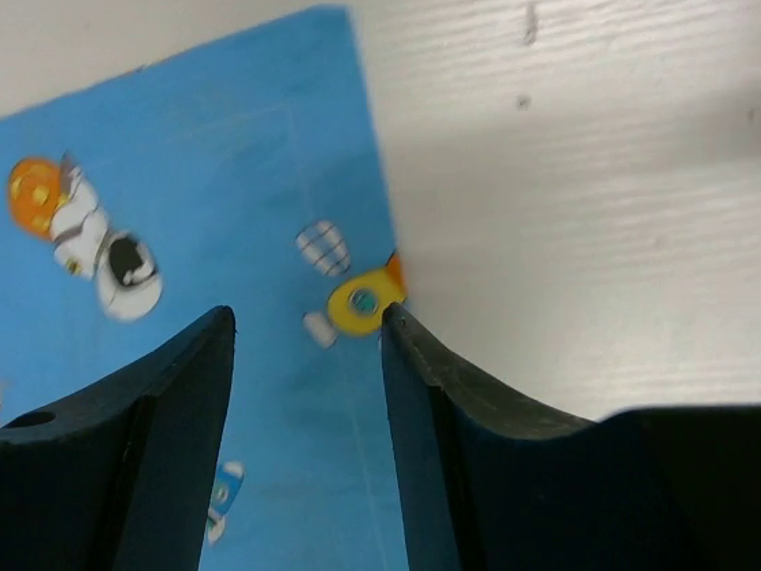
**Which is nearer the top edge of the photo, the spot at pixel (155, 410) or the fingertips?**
The fingertips are closer to the top edge than the spot at pixel (155, 410).

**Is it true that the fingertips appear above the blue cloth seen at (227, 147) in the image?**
Nope.

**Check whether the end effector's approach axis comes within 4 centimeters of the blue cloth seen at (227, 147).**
Yep

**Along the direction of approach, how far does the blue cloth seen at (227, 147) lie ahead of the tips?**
That'd be 73 millimeters.

